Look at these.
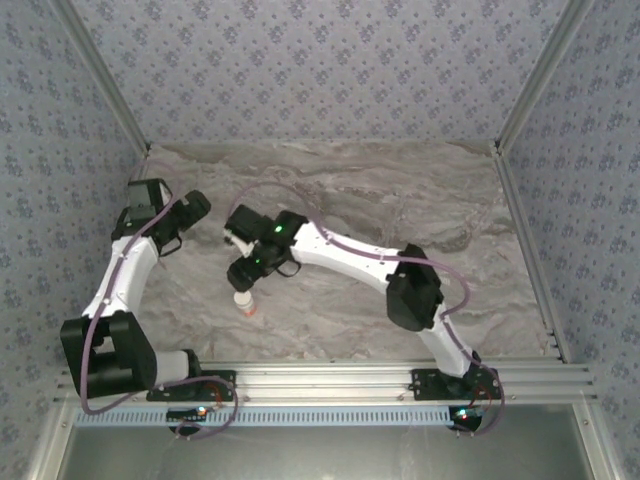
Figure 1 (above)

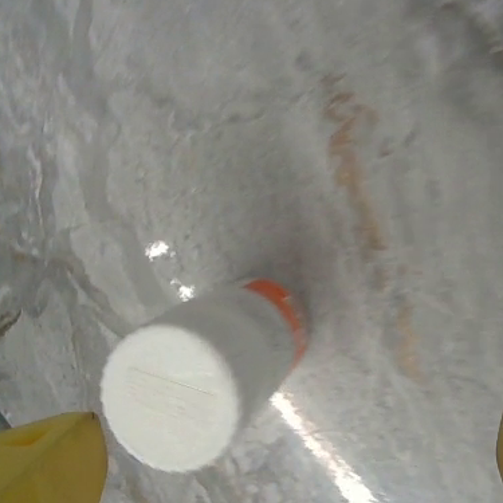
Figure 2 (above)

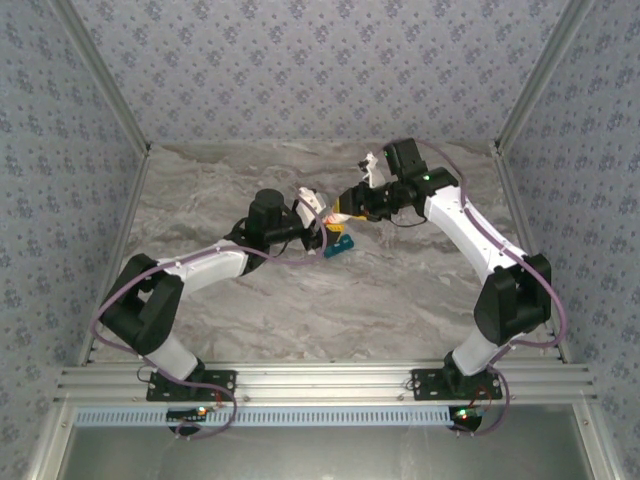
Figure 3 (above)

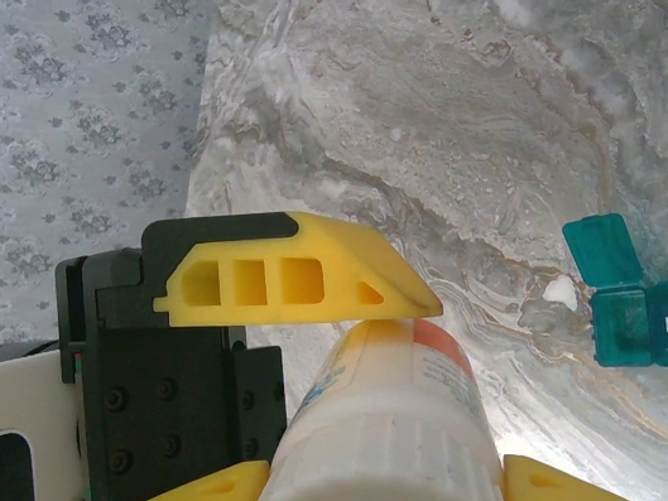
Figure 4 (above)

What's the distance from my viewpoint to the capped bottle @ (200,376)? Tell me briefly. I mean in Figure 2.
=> About 13.4 cm.
